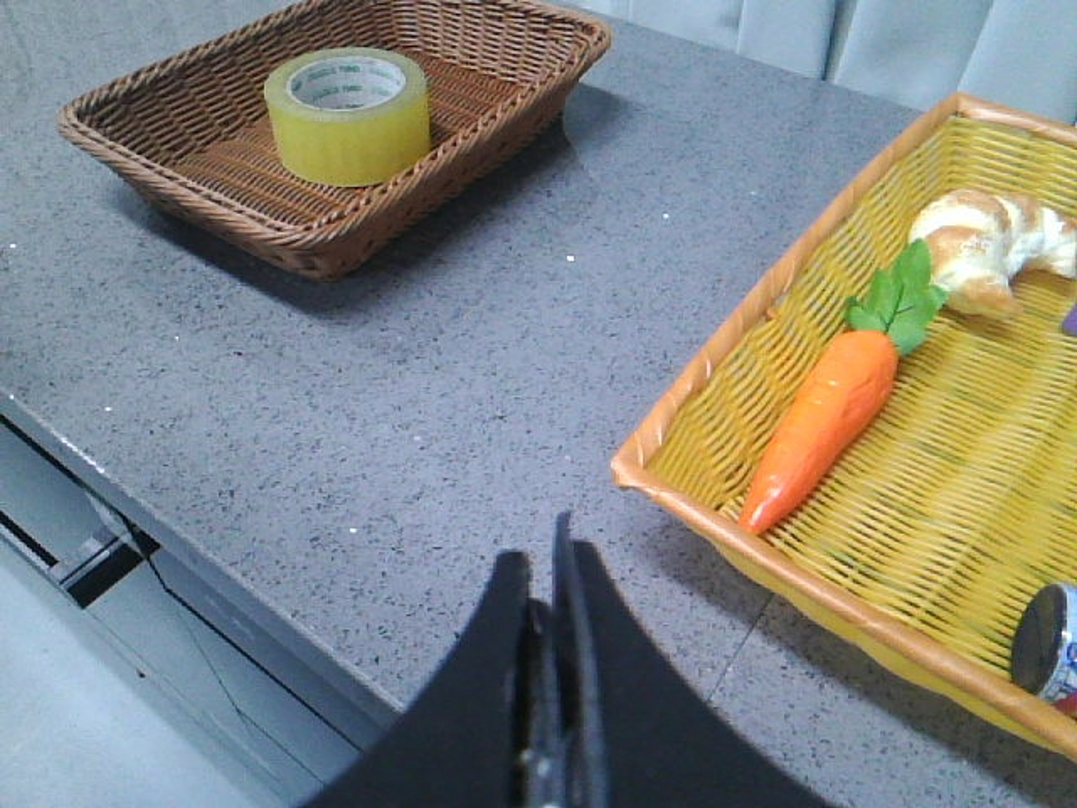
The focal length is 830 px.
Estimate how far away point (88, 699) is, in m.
1.171
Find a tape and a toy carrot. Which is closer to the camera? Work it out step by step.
Tape: pixel (367, 127), depth ≈ 54.8 cm
Toy carrot: pixel (847, 388), depth ≈ 40.8 cm
Depths: 40.8 < 54.8
Answer: toy carrot
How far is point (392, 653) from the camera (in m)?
0.353
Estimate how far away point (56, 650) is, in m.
1.219
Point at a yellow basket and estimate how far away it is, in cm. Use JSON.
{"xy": [917, 554], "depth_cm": 38.1}
